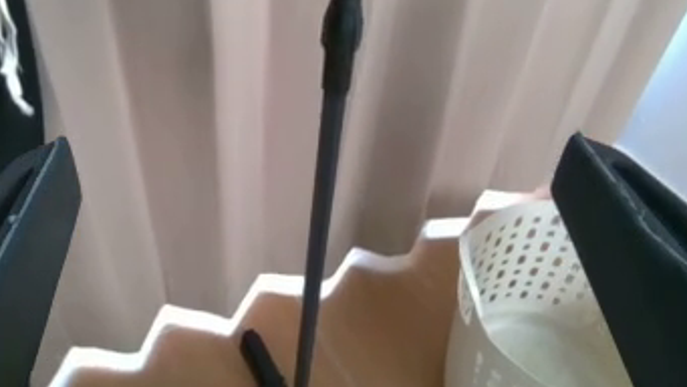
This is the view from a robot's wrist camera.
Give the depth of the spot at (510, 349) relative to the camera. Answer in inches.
I'd estimate 51.5 in.
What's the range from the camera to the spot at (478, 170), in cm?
About 138.3 cm from the camera.
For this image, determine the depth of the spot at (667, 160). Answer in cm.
The depth is 151.2 cm.
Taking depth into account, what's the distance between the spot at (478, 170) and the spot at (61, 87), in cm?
The distance is about 88.6 cm.
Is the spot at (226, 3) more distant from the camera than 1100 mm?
No.
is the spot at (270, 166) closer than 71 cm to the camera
No.
